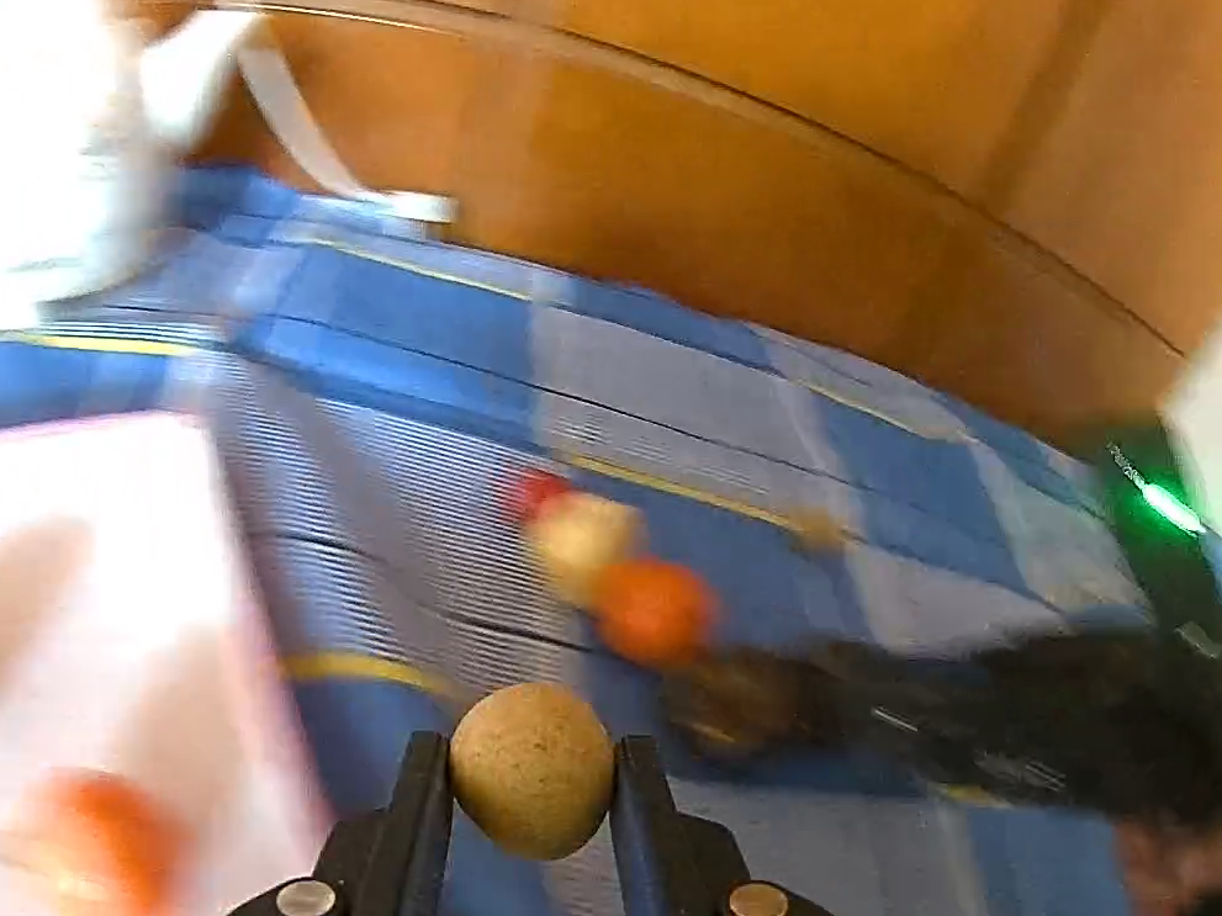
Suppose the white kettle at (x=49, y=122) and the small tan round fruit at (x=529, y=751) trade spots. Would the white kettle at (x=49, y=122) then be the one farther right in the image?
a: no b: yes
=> b
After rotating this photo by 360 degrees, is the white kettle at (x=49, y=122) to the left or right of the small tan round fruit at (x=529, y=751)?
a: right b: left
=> b
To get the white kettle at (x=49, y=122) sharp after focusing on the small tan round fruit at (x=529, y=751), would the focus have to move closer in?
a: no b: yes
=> a
